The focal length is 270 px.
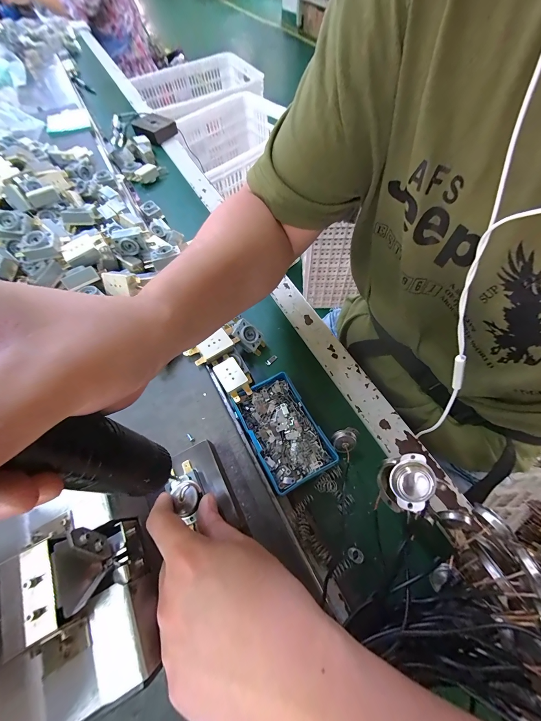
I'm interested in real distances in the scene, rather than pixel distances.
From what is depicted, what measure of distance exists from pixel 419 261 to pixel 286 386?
0.179 metres

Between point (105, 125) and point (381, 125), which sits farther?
point (105, 125)

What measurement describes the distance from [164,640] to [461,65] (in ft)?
1.151

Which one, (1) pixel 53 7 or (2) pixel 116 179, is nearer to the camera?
(2) pixel 116 179

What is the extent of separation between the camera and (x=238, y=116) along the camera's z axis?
41.38 inches

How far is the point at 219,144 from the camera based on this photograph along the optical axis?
3.503 ft

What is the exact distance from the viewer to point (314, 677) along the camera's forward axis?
0.385ft

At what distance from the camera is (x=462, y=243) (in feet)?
0.653

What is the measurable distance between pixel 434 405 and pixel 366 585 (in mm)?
195

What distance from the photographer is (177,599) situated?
5.80 inches

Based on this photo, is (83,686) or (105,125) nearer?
(83,686)

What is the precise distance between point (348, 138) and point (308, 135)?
0.032m

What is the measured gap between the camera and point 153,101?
1.176m

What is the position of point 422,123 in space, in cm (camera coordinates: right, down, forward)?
(9.4, -14.7, 17.1)

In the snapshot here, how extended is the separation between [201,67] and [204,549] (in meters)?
1.740

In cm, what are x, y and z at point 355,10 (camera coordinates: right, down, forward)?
(5.1, -21.0, 16.5)

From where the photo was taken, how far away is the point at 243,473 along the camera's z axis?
26.8 centimetres

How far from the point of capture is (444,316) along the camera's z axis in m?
0.250

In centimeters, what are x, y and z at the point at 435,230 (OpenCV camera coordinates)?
(12.6, -9.9, 21.0)

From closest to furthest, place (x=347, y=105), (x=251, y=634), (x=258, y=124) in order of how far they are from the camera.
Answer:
(x=251, y=634) < (x=347, y=105) < (x=258, y=124)

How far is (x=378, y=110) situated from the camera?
0.187 m

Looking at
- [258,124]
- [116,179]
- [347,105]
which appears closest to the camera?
[347,105]

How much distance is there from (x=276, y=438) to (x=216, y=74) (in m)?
1.644
